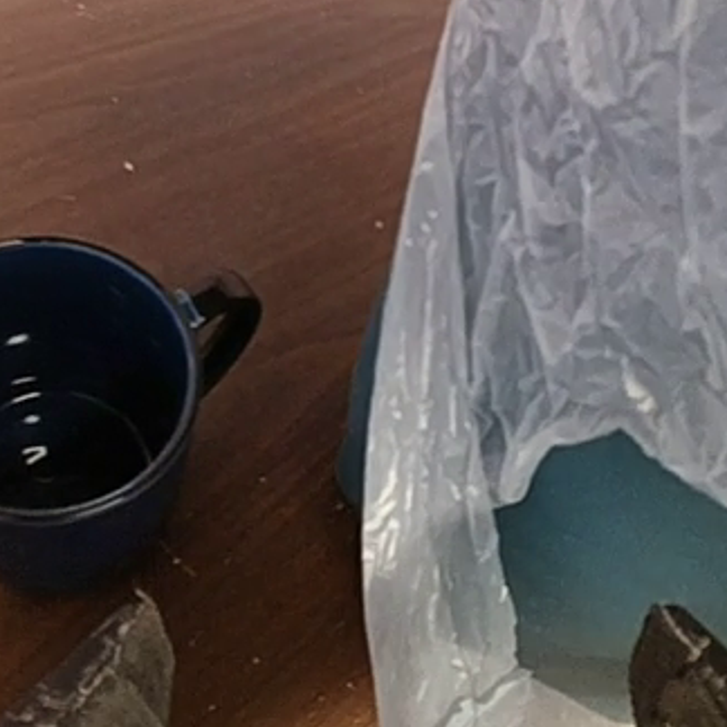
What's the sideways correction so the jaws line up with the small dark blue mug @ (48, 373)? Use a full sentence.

With respect to the gripper tips, the lateral displacement of the small dark blue mug @ (48, 373) is 123 millimeters to the left.

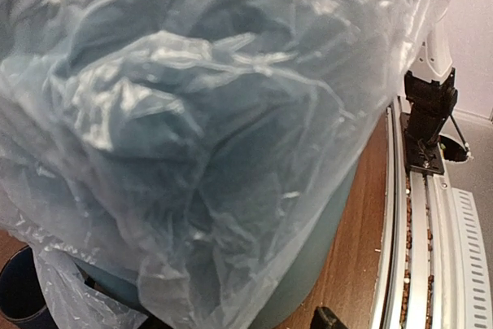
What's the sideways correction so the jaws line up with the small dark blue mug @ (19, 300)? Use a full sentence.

With respect to the gripper tips, the lateral displacement of the small dark blue mug @ (19, 300) is 227 millimeters to the left.

